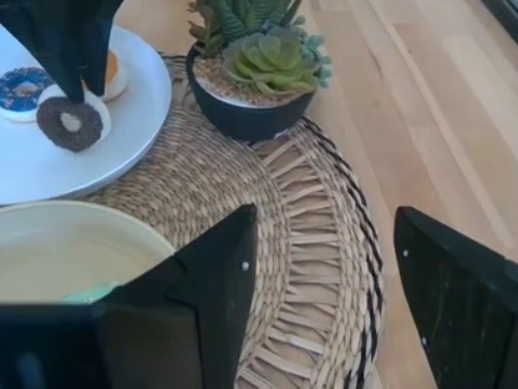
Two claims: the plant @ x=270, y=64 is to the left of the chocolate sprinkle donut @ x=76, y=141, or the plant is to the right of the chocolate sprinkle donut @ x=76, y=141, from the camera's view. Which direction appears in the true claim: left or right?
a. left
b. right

b

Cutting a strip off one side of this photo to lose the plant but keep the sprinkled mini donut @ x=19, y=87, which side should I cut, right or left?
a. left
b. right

b

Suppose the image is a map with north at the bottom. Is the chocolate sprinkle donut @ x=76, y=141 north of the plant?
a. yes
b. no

a

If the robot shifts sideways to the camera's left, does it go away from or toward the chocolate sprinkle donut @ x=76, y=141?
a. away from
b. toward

b

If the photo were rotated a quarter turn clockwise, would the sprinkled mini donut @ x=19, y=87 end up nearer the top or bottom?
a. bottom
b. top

b

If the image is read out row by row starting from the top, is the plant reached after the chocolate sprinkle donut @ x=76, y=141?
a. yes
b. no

b

